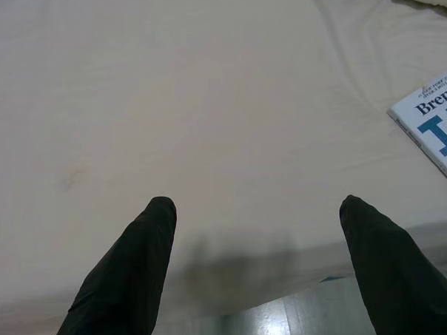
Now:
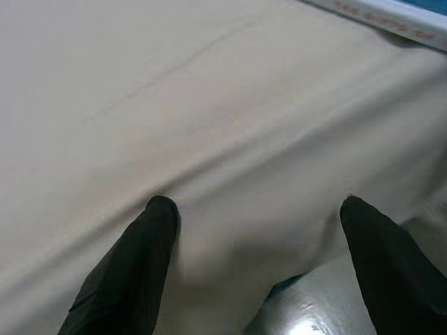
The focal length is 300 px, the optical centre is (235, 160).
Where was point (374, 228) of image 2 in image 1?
on the gripper
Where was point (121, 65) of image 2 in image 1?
[331, 161]
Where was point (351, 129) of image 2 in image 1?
[420, 234]
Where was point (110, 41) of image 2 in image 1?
[326, 144]
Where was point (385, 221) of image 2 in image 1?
on the gripper
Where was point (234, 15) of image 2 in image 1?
[388, 155]
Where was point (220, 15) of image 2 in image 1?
[382, 152]
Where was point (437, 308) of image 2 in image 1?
on the gripper
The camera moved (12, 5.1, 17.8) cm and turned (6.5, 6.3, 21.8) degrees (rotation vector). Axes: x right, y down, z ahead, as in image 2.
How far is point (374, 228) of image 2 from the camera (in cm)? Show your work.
In image 1: it moves with the camera, so can't triangulate
Estimated depth ~ 8.3 cm
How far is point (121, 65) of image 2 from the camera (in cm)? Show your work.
In image 1: (331, 161)
Lens distortion: small
Corrected for the turn = (331, 161) rotated by (-6.5, -6.3, -21.8) degrees = (297, 165)
Shift in x = 297 - 121 = 176 px
Pixels from centre = 297 - 235 = 62 px
Depth = (focal length * move right - pixels from centre * move ahead) / shift = (300 * 12 - 62 * 17.8) / 176 = (3600 - 1103.6) / 176 = 2496.4 / 176 = 14.2 cm
